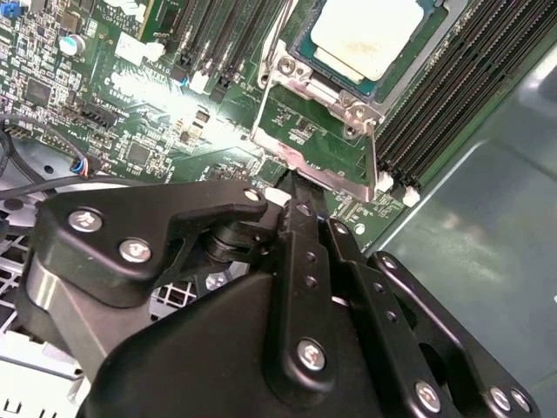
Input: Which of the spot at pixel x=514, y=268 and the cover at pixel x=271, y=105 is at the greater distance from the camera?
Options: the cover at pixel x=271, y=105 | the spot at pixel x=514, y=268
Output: the cover at pixel x=271, y=105
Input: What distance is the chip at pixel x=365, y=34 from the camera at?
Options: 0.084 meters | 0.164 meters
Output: 0.164 meters
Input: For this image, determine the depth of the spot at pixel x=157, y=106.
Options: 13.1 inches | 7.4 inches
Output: 7.4 inches
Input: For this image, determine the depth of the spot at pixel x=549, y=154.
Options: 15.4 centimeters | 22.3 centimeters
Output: 15.4 centimeters
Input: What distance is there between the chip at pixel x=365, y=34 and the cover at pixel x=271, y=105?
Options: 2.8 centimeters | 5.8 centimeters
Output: 5.8 centimeters
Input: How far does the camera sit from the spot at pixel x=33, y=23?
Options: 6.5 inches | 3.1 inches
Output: 6.5 inches
